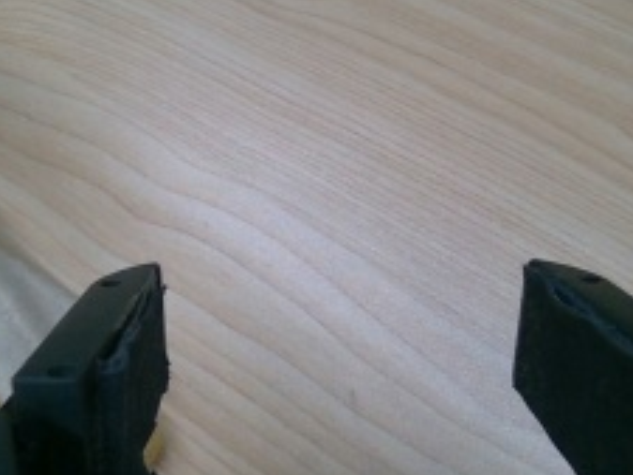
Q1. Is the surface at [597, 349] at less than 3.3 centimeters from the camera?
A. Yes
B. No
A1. B.

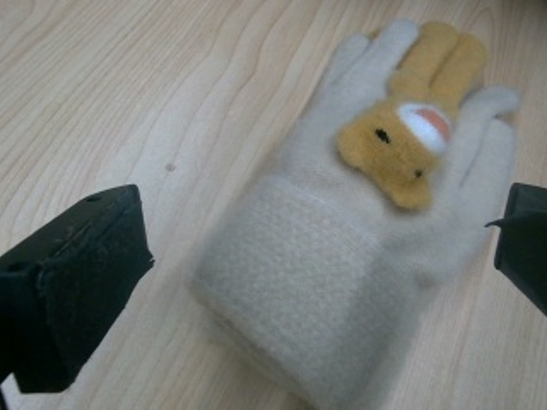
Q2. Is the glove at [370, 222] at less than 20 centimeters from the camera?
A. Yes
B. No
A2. A.

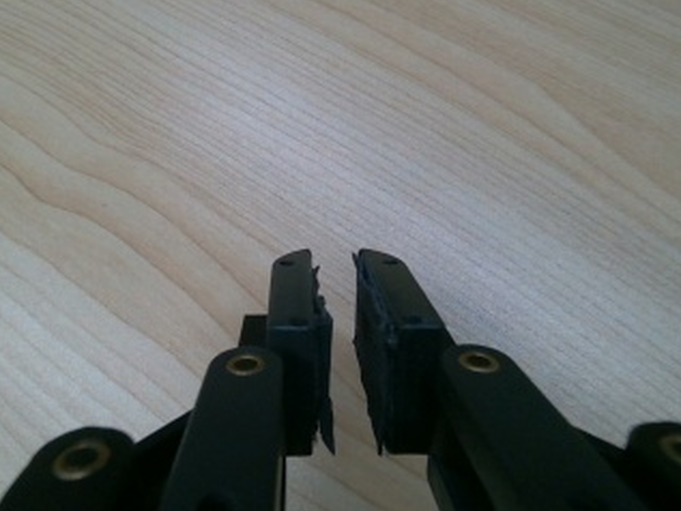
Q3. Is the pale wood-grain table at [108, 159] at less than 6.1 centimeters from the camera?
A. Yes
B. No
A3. B.

